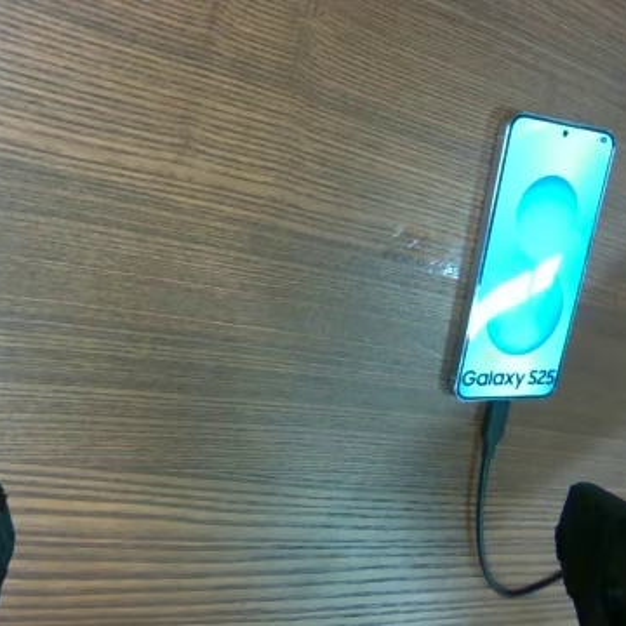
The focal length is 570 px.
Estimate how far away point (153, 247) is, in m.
0.224
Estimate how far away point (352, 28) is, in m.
0.230
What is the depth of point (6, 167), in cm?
19.8
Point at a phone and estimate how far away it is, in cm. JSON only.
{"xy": [550, 176], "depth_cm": 27.7}
